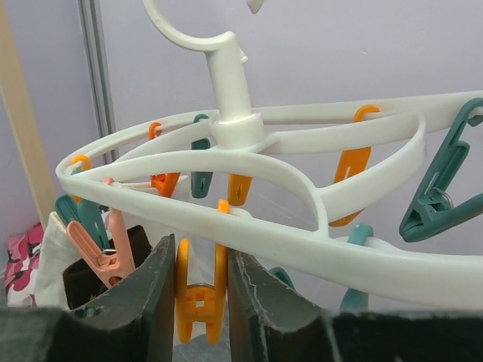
Tell me whether the jaws would still fall short of the orange clothespin at 165,181 once pushed 10 centimetres along their axis. (yes/no) -> no
tool tip to the orange clip at 196,293, distance please -> 2 centimetres
How far left/right must the TCP travel to sit in line with the orange clothespin at 165,181? -> 2 centimetres left
